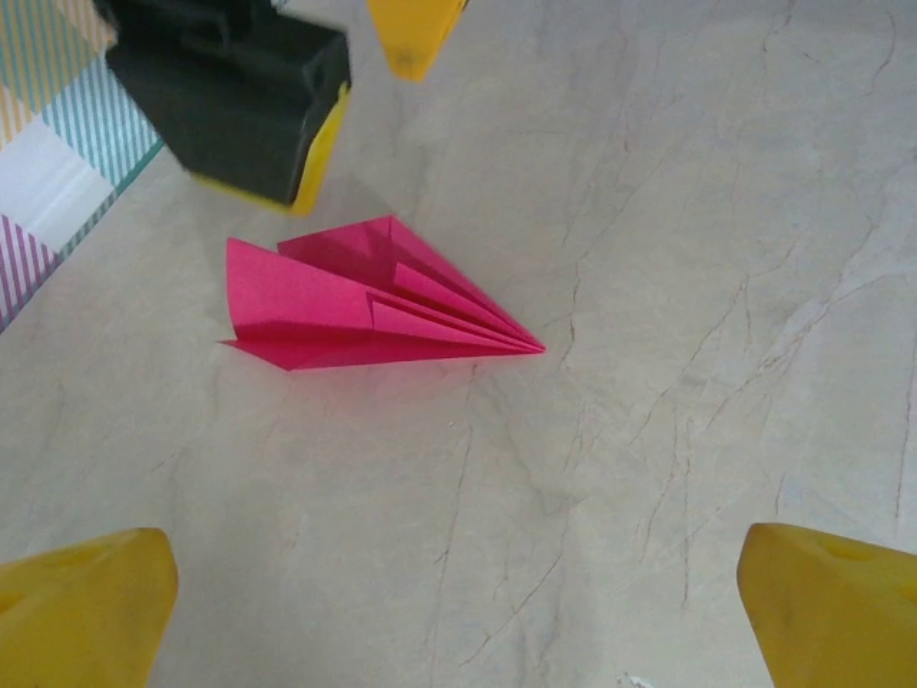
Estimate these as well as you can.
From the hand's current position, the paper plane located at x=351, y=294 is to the left.
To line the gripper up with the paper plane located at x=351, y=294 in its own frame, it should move 2.1 in left and 1.5 in down.
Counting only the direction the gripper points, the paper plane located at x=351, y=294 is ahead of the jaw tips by 8.8 in.
